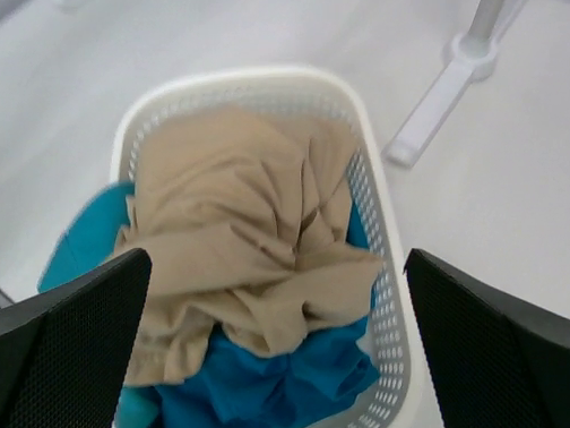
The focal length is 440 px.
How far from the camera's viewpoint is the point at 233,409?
1.066 ft

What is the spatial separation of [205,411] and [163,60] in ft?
1.447

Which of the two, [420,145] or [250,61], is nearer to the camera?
[420,145]

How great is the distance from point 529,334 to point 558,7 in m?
0.665

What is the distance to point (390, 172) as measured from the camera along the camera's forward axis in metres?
0.484

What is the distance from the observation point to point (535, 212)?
454 millimetres

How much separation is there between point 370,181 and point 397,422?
0.192m

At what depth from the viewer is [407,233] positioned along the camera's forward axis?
0.452 m

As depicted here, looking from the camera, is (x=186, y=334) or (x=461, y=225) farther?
(x=461, y=225)

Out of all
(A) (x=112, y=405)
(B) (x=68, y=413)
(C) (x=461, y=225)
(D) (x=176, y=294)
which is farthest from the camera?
(C) (x=461, y=225)

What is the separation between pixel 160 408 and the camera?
1.049 ft

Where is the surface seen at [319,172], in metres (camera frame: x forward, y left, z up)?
(0.366, -0.029, 0.034)

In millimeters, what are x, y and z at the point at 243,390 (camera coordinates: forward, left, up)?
(333, 31, -132)

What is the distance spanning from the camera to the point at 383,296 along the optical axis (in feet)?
1.193

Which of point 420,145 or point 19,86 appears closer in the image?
point 420,145

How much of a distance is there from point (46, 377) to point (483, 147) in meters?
0.498

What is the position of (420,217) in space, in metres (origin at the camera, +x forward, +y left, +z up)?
(0.459, -0.140, -0.004)

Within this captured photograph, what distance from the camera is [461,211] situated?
459 mm

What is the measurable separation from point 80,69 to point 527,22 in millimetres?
593

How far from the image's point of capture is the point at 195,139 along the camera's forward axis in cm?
36.2

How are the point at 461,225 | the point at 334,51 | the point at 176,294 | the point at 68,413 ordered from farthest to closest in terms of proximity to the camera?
1. the point at 334,51
2. the point at 461,225
3. the point at 176,294
4. the point at 68,413

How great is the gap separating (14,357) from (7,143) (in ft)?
1.812

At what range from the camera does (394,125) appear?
51.2 centimetres
